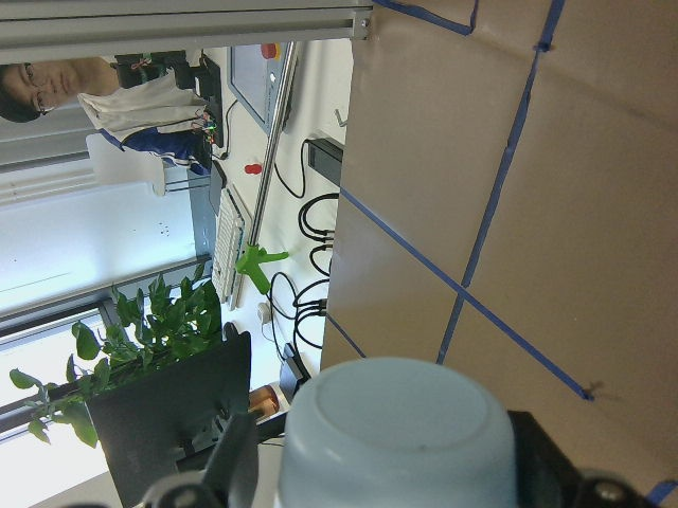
the camera and the surface at [414, 368] more than 21 cm apart?
no
Tell me how far into the scene the surface at [249, 201] sits, measured from the camera. Answer in centimetres. No need to be exact. Leave out the unit.
115
What is the distance between the surface at [227, 445] and the surface at [460, 470], measured point to point? Answer in centimetres. No need to be exact. Leave out the unit.
6
Is it the surface at [460, 470] or the surface at [384, 137] that's closer to the camera?
surface at [460, 470]
Tell me how far into the scene the surface at [431, 387] sits, measured from the camera. Answer in centimetres. No need to be exact. Leave out the unit.
13
